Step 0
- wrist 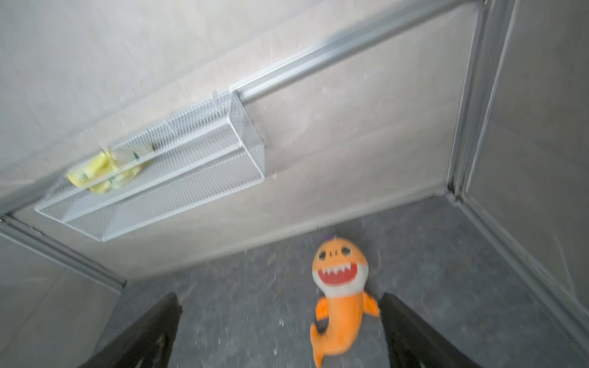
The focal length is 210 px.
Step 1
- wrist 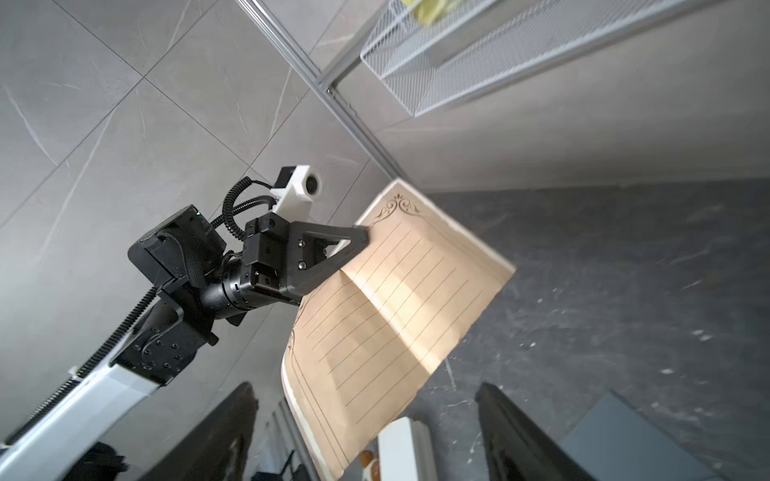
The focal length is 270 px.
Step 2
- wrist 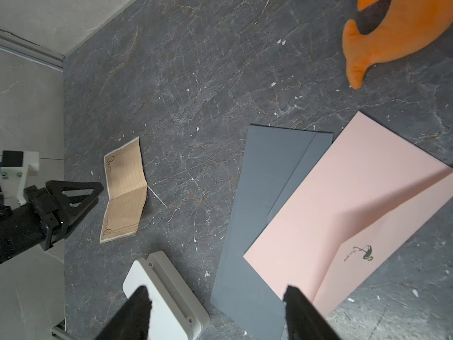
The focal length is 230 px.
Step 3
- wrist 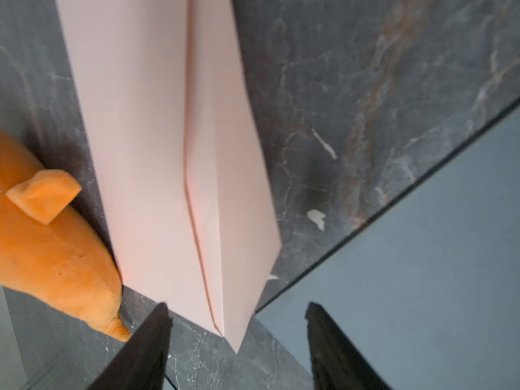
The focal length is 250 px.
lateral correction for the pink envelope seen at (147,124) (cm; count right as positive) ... -5.8
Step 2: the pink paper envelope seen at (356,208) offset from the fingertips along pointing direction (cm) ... 14.5
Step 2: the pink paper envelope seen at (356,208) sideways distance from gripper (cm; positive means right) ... 14.8
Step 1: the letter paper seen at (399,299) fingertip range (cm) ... 12.9
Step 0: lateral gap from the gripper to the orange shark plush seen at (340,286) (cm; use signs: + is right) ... 11.1
